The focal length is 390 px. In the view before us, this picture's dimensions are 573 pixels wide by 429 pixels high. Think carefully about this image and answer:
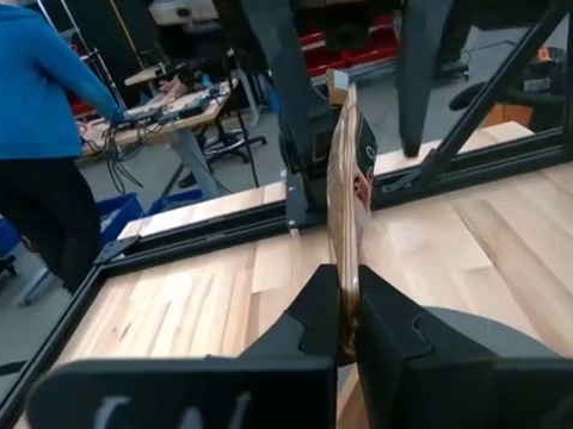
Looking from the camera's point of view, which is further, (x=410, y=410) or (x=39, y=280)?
(x=39, y=280)

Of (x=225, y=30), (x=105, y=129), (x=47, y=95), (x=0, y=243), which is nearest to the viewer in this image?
(x=225, y=30)

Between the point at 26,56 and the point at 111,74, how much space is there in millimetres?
3181

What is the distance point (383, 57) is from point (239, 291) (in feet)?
12.477

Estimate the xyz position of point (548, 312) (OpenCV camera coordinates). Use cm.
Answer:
(23.5, 8.8, 32.9)

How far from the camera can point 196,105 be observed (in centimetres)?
180.3

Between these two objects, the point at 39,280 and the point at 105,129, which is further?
the point at 39,280

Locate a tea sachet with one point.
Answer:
[345,179]

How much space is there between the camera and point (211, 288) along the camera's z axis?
51.2 centimetres

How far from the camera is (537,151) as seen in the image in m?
0.520

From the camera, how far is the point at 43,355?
476 mm

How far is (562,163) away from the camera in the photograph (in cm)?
51.4

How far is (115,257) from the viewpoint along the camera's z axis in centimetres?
63.0

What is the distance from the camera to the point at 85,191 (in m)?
1.714

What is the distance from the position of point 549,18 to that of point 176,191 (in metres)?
2.822

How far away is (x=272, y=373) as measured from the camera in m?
0.035

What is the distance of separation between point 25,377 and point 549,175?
2.277 ft

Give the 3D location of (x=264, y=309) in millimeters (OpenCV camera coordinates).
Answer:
(-25, 110, 450)
